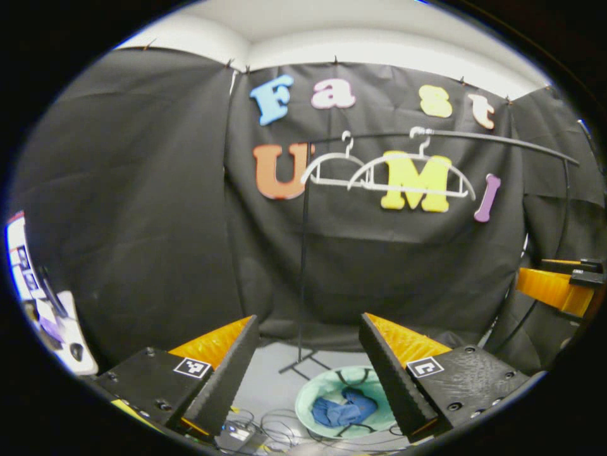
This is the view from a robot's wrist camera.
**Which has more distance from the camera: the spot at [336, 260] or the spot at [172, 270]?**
My answer is the spot at [336, 260].

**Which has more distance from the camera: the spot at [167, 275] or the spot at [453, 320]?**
My answer is the spot at [453, 320].

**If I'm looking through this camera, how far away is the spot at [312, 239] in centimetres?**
94.2 cm or so.

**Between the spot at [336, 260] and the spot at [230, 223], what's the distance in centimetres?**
Estimated: 57.5 cm.

